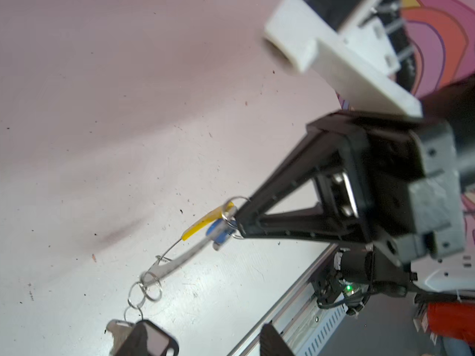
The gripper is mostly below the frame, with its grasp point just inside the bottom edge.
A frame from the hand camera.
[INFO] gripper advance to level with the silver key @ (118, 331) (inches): 5.3
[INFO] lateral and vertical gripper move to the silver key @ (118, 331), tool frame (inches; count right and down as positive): -3.8, 6.7
